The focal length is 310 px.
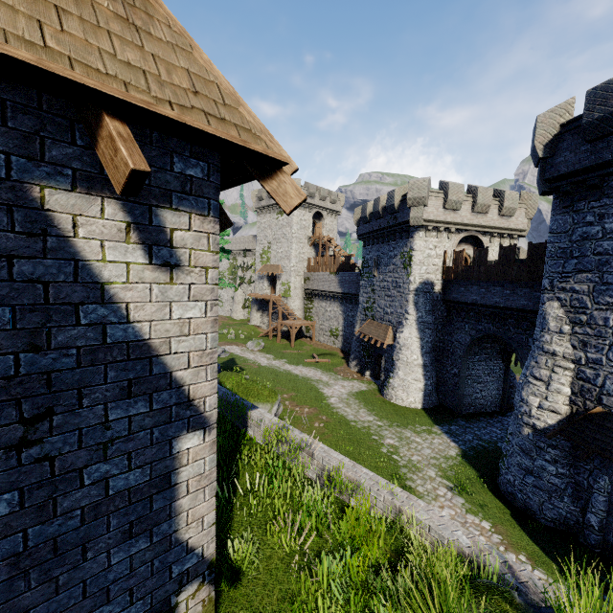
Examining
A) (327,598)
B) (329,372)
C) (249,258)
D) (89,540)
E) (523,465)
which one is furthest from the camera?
(249,258)

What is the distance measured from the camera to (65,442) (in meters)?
2.68

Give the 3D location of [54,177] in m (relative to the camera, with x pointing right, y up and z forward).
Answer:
(-2.02, 1.03, 2.45)

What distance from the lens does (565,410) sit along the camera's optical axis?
12664 millimetres

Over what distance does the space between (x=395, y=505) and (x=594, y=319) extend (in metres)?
11.2

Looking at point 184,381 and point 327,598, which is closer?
point 184,381

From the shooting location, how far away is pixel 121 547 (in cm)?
309

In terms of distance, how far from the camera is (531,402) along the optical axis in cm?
1355

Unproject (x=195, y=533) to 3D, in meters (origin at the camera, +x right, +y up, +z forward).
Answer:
(-1.32, -2.72, 3.66)

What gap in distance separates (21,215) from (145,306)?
1132mm

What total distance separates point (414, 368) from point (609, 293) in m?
13.8

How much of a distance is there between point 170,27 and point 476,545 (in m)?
8.95

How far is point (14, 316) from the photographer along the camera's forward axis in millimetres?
2371

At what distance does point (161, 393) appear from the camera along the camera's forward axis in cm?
321

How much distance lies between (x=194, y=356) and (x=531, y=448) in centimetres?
1598

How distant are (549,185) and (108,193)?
16653 mm

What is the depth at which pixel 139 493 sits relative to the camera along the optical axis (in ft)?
10.4

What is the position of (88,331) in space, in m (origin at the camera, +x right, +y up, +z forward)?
(-1.93, -0.22, 2.71)

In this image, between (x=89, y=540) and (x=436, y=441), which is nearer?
(x=89, y=540)

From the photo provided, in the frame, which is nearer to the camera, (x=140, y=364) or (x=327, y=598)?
(x=140, y=364)

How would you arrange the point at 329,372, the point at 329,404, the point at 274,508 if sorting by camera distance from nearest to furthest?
1. the point at 274,508
2. the point at 329,404
3. the point at 329,372

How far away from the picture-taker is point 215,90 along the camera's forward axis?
316 cm

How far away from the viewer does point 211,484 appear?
12.3 feet
